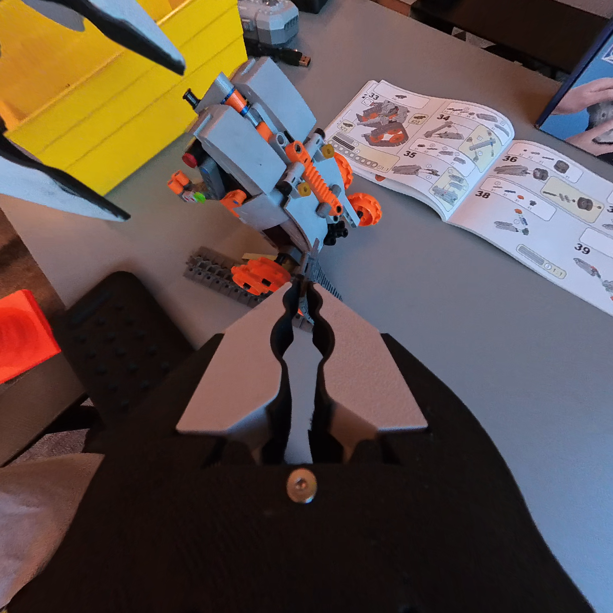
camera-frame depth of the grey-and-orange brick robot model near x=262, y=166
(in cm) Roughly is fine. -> It's 15cm away.
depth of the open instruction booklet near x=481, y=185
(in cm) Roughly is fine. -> It's 27cm away.
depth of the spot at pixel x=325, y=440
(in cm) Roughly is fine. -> It's 22cm away.
